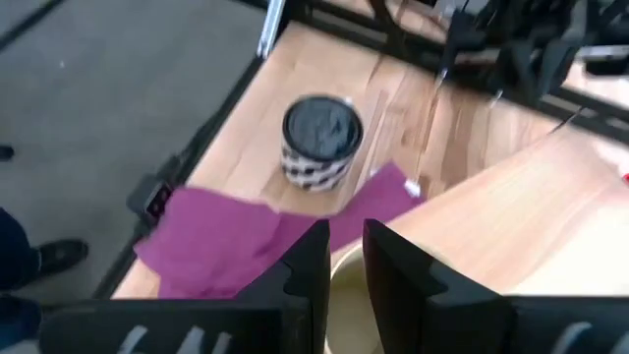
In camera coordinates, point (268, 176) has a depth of 47.4 cm.
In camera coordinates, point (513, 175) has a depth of 34.7 cm.
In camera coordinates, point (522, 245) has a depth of 31.3 cm.
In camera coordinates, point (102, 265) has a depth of 113.3 cm.
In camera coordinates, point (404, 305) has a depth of 7.0 cm.
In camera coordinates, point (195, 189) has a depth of 43.5 cm.
